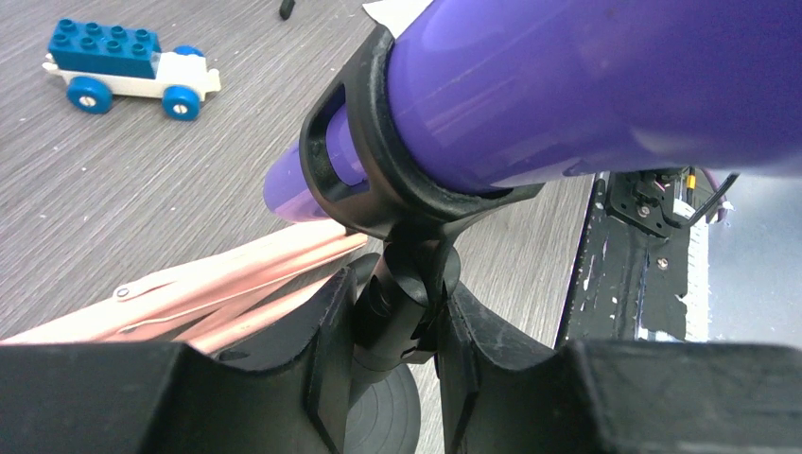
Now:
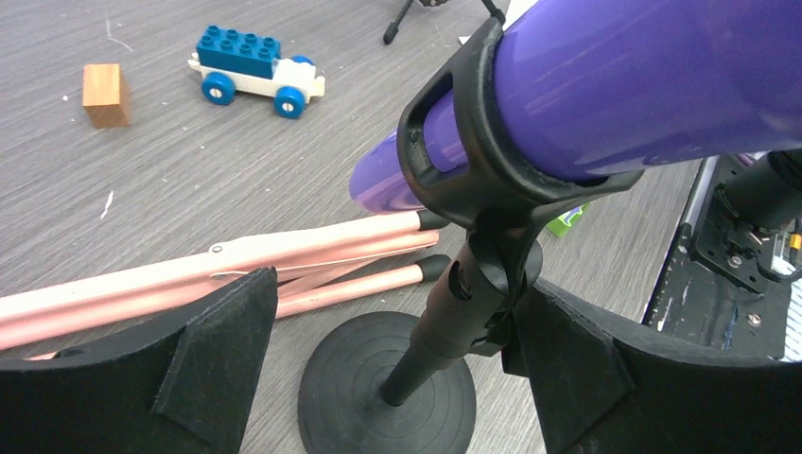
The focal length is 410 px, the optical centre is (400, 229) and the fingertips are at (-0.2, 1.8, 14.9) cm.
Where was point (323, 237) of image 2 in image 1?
[242, 261]
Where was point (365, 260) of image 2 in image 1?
[294, 275]
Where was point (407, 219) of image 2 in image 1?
[331, 226]
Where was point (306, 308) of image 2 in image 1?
[240, 336]
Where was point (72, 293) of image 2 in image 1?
out of view
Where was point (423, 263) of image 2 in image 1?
[355, 265]
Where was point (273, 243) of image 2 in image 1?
[187, 277]
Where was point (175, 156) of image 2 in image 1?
[50, 184]
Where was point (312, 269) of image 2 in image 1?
[237, 296]
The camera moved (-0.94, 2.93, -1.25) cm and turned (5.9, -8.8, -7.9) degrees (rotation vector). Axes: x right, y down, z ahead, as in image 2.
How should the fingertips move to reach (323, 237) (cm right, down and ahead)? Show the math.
In image 1: (242, 261)
Lens distortion: small
Without the rotation = (242, 261) rotated by (-5.9, 8.8, 7.9) degrees = (304, 284)
Parallax in y = 284 - 237 = 47 px
Pixels from centre = 284 - 229 = 55 px
Depth = (focal length * move down - pixels from centre * move ahead) / parallax = (410 * 2.93 - 55 * (-1.25)) / 47 = (1201.3 - (-68.75)) / 47 = 1270.05 / 47 = 27.0 cm
Right of the camera = (x - centre x) * depth / focal length = (323 - 400) * 27.0 / 410 = -5.1 cm
Down from the camera = (y - centre y) * depth / focal length = (237 - 229) * 27.0 / 410 = 0.5 cm
Offset = (right, down, depth) - fingertips = (-5.1, 0.5, 27.0) - (-0.2, 1.8, 14.9) = (-4.9, -1.3, 12.1) cm
Between the fingers? no
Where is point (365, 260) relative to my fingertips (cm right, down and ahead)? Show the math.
In image 1: (294, 275)
Lens distortion: small
Without the rotation = (294, 275) rotated by (-5.9, 8.8, 7.9) degrees = (350, 306)
Parallax in y = 306 - 260 = 46 px
Pixels from centre = 306 - 229 = 77 px
Depth = (focal length * move down - pixels from centre * move ahead) / parallax = (410 * 2.93 - 77 * (-1.25)) / 46 = (1201.3 - (-96.25)) / 46 = 1297.55 / 46 = 28.2 cm
Right of the camera = (x - centre x) * depth / focal length = (365 - 400) * 28.2 / 410 = -2.4 cm
Down from the camera = (y - centre y) * depth / focal length = (260 - 229) * 28.2 / 410 = 2.1 cm
Offset = (right, down, depth) - fingertips = (-2.4, 2.1, 28.2) - (-0.2, 1.8, 14.9) = (-2.2, 0.3, 13.3) cm
Between the fingers? no
